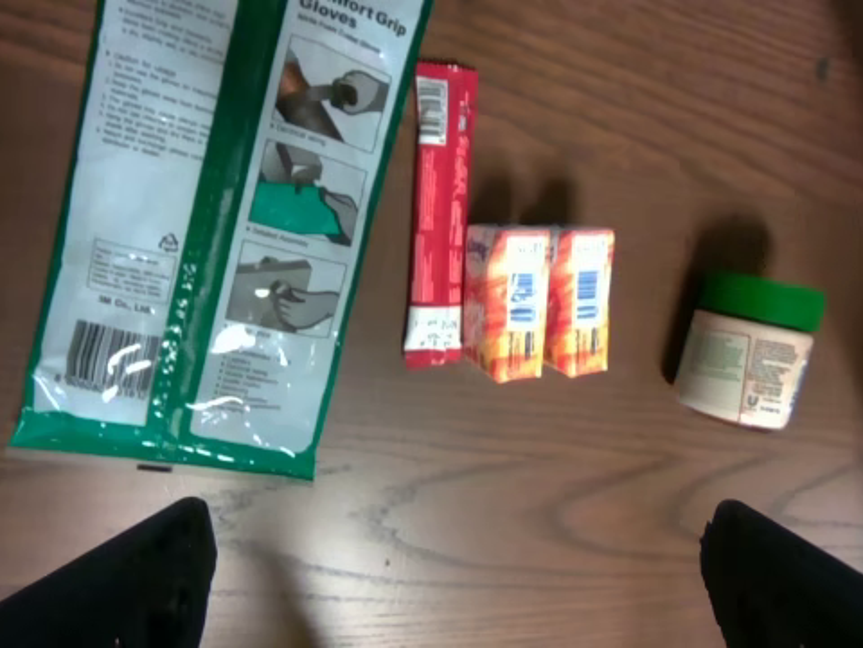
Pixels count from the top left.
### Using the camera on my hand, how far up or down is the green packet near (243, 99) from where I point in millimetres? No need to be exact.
48 mm up

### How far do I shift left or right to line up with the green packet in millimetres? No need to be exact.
94 mm left

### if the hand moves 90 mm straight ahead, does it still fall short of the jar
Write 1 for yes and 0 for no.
1

